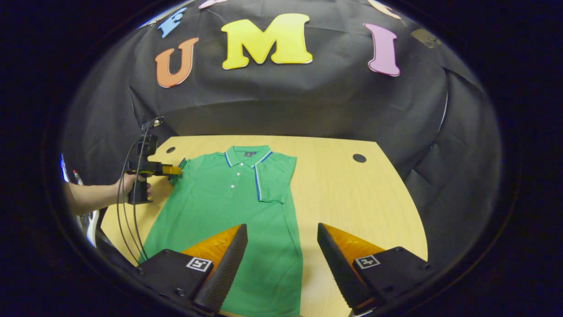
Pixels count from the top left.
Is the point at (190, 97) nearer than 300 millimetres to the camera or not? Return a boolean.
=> False
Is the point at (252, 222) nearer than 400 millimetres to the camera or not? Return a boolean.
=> True
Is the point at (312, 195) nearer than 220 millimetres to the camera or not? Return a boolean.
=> False
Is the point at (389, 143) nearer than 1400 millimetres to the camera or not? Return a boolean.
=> True
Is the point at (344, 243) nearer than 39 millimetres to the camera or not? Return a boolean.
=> False
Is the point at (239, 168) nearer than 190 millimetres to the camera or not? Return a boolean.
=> False
